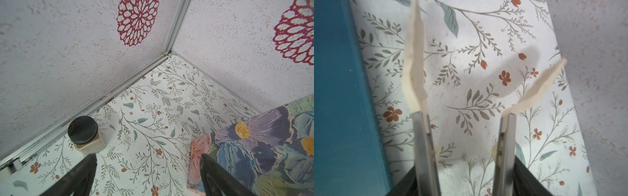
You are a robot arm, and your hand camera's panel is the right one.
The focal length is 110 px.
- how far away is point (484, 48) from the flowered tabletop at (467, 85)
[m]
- 0.05 meters
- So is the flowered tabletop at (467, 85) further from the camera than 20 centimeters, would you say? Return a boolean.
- false
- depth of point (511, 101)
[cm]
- 14 centimeters
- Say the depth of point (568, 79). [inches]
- 9 inches
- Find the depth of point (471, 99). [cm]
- 12 centimeters
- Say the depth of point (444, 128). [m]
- 0.11 meters
